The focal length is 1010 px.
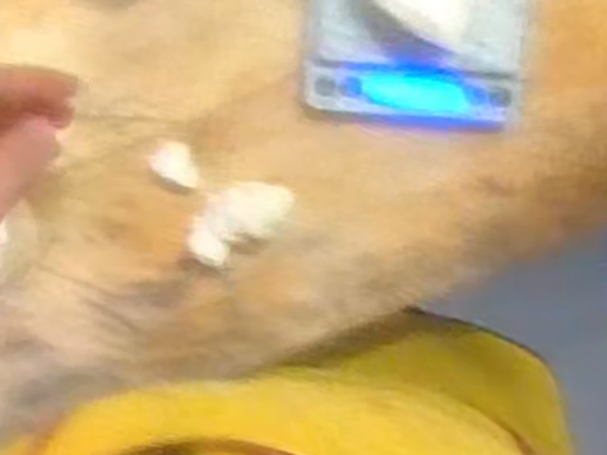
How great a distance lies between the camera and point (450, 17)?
1.576 feet

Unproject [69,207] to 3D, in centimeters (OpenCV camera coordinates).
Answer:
(-11.8, -1.0, 50.5)

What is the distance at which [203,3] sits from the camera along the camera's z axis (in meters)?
0.499

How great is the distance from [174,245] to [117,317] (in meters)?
0.050

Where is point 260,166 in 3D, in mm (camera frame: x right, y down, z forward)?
(-21, -31, 507)

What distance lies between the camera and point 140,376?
53.2 cm

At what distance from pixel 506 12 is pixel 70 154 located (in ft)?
0.734

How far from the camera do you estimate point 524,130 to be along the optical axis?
1.688 ft

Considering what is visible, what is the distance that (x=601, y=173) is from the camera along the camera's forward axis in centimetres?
52.1

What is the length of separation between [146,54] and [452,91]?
152 millimetres

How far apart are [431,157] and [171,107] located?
0.133m

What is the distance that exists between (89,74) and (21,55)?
3.5 cm

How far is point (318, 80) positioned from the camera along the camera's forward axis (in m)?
0.495

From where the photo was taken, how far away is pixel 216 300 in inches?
20.47

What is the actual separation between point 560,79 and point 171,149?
19.5 centimetres

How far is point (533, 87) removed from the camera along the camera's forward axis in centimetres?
51.0

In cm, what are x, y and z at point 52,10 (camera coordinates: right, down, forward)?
(-12.5, -10.8, 48.9)

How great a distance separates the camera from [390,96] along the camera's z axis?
0.494 meters
